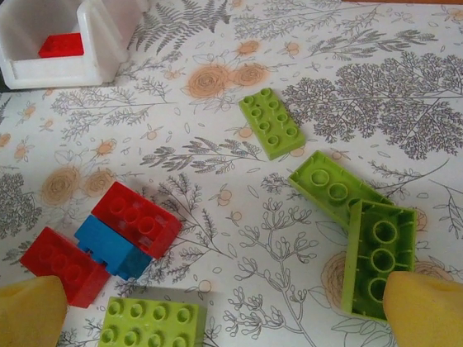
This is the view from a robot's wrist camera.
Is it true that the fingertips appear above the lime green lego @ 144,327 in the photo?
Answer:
Yes.
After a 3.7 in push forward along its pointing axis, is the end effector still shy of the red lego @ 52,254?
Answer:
Yes
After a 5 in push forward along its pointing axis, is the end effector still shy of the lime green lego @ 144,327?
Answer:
No
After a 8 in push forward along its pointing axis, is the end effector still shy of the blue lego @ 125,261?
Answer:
No
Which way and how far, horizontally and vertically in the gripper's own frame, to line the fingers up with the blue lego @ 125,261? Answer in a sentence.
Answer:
It's 2.5 in to the left and 3.0 in down.
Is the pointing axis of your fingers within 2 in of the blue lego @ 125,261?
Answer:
No
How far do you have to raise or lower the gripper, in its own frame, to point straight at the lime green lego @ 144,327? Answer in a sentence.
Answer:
You need 4.1 in down.
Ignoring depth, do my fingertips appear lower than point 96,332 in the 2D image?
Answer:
No.
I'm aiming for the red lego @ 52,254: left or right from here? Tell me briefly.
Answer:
Left, no doubt.
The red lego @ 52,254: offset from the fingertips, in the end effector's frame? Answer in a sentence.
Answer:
Measured from the fingertips in the gripper's frame, the red lego @ 52,254 lies 4.9 in to the left, 3.4 in down and 4.7 in forward.
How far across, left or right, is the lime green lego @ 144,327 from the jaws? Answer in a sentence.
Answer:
My estimate is 1.9 in to the left.
